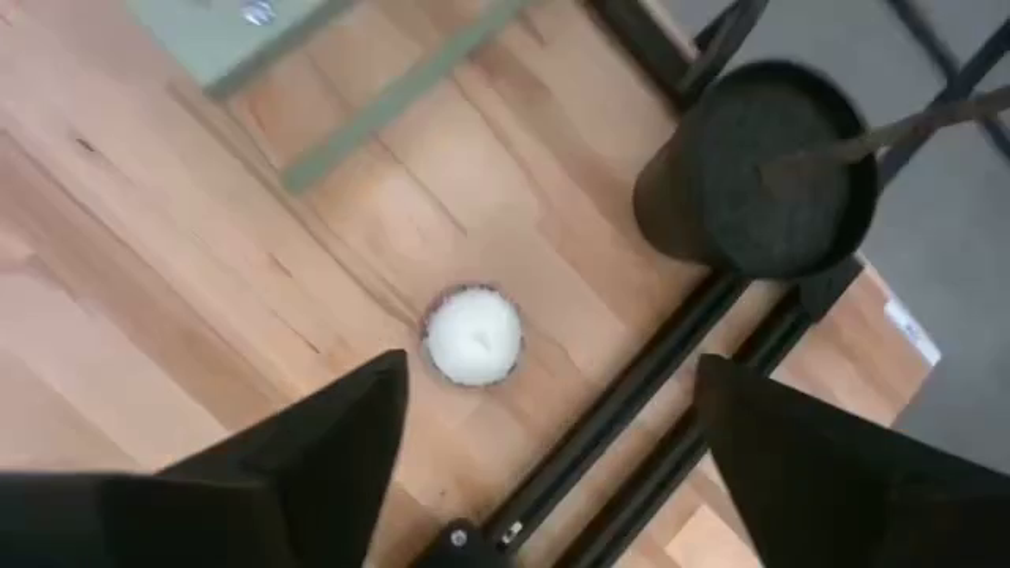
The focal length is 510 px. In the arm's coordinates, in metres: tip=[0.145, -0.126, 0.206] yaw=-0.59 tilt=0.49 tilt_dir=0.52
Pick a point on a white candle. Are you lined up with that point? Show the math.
White candle: at (472, 335)
Where the gripper would land: (444, 343)
Error right in the picture ≈ 0.015 m
Error up in the picture ≈ 0.004 m
Picture right, in the arm's axes = (cos(yaw), sin(yaw)) = (cos(-0.59), sin(-0.59)) = (0.831, -0.556)
Picture up, in the arm's axes = (-sin(yaw), cos(yaw)) = (0.556, 0.831)
Move = error right * picture right + error up * picture up = 0.015 * (0.831, -0.556) + 0.004 * (0.556, 0.831) = (0.015, -0.005) m
New position = tip + move = (0.145, -0.126) + (0.015, -0.005) = (0.160, -0.131) m
Length of the move = sqrt(0.015^2 + (-0.005)^2) = 0.016 m
Lined up (within 0.02 m)? 0.016 < 0.02, so yes
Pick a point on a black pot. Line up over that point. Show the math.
Black pot: at (775, 166)
Where the gripper would land: (444, 343)
Error right in the picture ≈ 0.150 m
Error up in the picture ≈ 0.089 m
Picture right, in the arm's axes = (cos(yaw), sin(yaw)) = (cos(-0.59), sin(-0.59)) = (0.831, -0.556)
Picture up, in the arm's axes = (-sin(yaw), cos(yaw)) = (0.556, 0.831)
Move = error right * picture right + error up * picture up = 0.150 * (0.831, -0.556) + 0.089 * (0.556, 0.831) = (0.174, -0.009) m
New position = tip + move = (0.145, -0.126) + (0.174, -0.009) = (0.319, -0.135) m
Length of the move = sqrt(0.174^2 + (-0.009)^2) = 0.174 m
Lined up before moving (within 0.02 m)? 0.174 >= 0.02, so no
